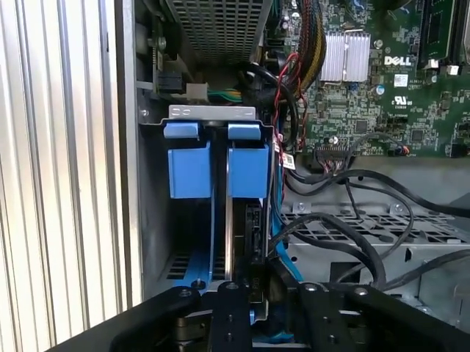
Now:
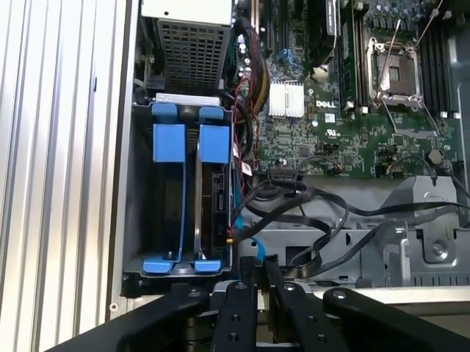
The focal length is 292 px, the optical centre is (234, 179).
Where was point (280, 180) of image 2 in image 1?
[329, 163]
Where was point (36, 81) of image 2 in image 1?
[38, 45]
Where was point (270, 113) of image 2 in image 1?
[322, 78]
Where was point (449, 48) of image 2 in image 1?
out of view
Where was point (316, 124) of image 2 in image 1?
[381, 90]
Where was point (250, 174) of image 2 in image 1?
[292, 166]
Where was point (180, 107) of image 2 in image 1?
[202, 122]
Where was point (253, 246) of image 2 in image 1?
[293, 260]
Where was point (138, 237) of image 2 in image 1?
[164, 249]
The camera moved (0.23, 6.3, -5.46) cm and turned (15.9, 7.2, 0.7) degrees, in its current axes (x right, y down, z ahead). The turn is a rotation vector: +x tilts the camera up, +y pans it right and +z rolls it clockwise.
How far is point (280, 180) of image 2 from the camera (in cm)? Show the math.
Same point in image 1: (329, 163)
Lens distortion: small
With the camera's turn undone = (329, 163) rotated by (-15.9, -7.2, -0.7) degrees = (292, 243)
Parallax in y = 243 − 180 = 63 px
Pixels from centre = 243 − 179 = 64 px
Depth = (focal length × move down − pixels from centre × move ahead) ÷ parallax = (292 × 6.3 − 64 × (-5.46)) ÷ 63 = (1839.6 − (-349.44)) ÷ 63 = 2189.04 ÷ 63 = 34.7 cm
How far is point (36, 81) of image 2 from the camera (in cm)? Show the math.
Same point in image 1: (38, 45)
Lens distortion: small
With the camera's turn undone = (38, 45) rotated by (-15.9, -7.2, -0.7) degrees = (-1, 129)
Parallax in y = 129 − 81 = 48 px
Pixels from centre = 129 − 179 = -50 px
Depth = (focal length × move down − pixels from centre × move ahead) ÷ parallax = (292 × 6.3 − (-50) × (-5.46)) ÷ 48 = (1839.6 − 273) ÷ 48 = 1566.6 ÷ 48 = 32.6 cm
